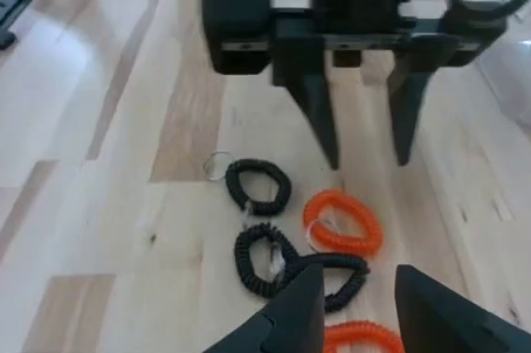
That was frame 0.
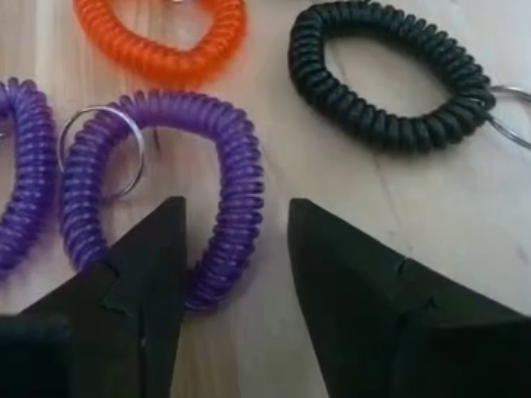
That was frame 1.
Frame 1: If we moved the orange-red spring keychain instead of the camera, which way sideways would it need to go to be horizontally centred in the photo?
right

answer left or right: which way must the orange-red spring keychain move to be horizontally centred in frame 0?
left

